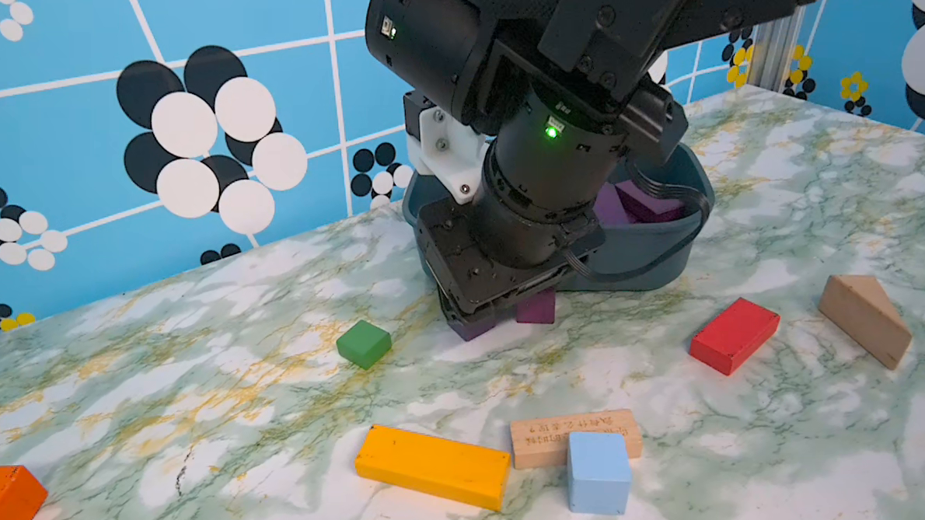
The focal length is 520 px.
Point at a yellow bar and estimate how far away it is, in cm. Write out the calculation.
Position in the image: (457, 471)
Opposite edges: (360, 450), (504, 482)
Apparent size = sqrt((504 - 360)**2 + (482 - 450)**2) = 148 px
True size ~ 8.9 cm
Depth = focal length * true size / apparent size = 520 * 8.9 / 148 = 31.3 cm
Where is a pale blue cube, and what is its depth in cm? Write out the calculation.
Position in the image: (597, 451)
Opposite edges: (569, 473), (630, 473)
Apparent size = 630 - 569 = 61 px
True size ~ 3.2 cm
Depth = focal length * true size / apparent size = 520 * 3.2 / 61 = 27.3 cm
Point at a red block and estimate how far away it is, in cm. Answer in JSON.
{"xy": [742, 328], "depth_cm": 36.3}
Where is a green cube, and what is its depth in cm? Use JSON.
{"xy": [364, 344], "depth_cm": 39.9}
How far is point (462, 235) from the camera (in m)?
0.302
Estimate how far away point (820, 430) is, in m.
0.314
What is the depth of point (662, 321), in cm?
40.0
